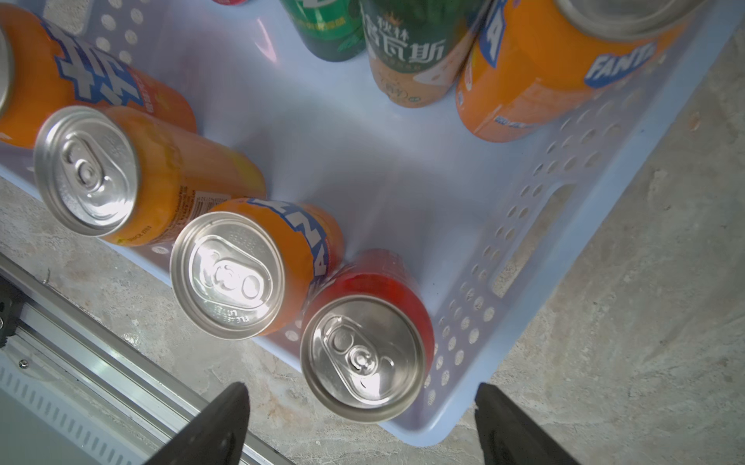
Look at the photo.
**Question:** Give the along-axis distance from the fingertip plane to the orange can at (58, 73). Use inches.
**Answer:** 3.6 in.

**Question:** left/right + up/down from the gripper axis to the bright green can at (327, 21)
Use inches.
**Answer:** Left: 0.9 in; up: 5.1 in.

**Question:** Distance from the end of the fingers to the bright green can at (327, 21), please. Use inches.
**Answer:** 7.4 in.

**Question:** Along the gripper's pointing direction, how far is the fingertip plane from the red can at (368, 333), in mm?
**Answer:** 13 mm.

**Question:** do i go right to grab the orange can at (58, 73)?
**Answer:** No.

